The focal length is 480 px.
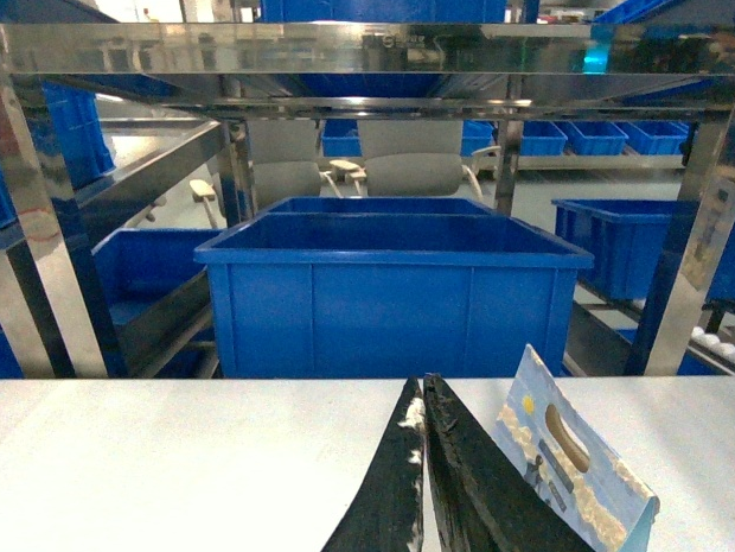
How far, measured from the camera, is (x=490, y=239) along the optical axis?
88.0cm

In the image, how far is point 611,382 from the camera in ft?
1.677

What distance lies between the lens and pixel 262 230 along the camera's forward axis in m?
0.846

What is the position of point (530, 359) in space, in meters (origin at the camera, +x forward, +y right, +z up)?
(0.317, 0.110, -0.056)

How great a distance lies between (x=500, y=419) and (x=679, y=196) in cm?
30.3

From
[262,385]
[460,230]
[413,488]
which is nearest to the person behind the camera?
[413,488]

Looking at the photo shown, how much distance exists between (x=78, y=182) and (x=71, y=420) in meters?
0.390

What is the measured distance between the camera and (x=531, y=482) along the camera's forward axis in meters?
0.314

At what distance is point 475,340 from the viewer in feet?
1.933

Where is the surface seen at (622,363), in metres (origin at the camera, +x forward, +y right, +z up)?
(0.609, 0.333, -0.114)

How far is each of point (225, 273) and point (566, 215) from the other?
0.860 meters

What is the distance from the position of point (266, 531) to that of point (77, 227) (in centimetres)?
35.2

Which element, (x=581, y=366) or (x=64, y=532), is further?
(x=581, y=366)

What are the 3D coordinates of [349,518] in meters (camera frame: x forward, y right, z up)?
(0.064, -0.002, -0.033)

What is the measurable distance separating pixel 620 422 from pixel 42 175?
1.962 ft

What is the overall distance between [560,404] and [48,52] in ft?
1.551

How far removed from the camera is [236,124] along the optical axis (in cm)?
109.5

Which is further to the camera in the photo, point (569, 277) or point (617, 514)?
point (569, 277)

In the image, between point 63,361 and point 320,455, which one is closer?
point 320,455

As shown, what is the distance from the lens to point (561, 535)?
0.061 meters

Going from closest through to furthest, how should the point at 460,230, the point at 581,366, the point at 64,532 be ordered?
the point at 64,532 → the point at 581,366 → the point at 460,230

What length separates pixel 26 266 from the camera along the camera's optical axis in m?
0.508

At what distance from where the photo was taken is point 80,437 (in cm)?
46.4
